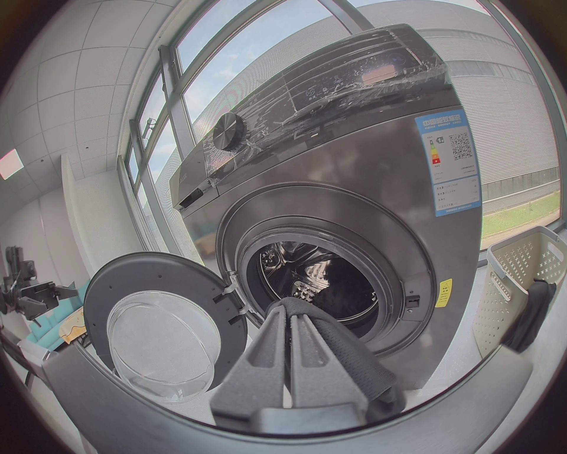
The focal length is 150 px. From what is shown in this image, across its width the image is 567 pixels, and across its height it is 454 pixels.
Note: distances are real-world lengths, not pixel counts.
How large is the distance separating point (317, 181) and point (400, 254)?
0.14 metres

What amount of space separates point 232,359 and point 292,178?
1.625ft

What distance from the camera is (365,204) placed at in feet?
0.56

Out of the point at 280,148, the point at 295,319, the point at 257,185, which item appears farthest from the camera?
the point at 257,185

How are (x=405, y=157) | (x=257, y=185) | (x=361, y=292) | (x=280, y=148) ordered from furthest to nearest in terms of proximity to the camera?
(x=361, y=292) → (x=257, y=185) → (x=280, y=148) → (x=405, y=157)

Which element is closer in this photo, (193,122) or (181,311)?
(181,311)

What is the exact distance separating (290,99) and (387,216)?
0.18 metres

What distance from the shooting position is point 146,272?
0.853 feet

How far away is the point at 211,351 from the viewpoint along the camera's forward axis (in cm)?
32.0

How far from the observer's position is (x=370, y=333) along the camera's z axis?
0.776 feet

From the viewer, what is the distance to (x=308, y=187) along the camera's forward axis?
19.5 centimetres

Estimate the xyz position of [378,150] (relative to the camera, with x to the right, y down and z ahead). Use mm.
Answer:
(102, -82, 139)

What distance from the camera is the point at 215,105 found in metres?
0.95

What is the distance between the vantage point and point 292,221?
0.762 ft

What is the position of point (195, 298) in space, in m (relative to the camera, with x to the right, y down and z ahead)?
(-0.210, 0.171, 0.314)

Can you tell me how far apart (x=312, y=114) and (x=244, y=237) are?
0.771 ft

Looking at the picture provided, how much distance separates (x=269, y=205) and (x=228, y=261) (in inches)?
8.03

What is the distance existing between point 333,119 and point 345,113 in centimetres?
1.5

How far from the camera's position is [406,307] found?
0.615ft

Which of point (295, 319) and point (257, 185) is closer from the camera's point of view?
point (295, 319)

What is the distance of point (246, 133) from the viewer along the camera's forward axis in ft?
0.65

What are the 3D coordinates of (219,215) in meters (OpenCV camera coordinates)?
(-0.130, -0.022, 0.298)

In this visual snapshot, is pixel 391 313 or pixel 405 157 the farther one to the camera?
pixel 391 313
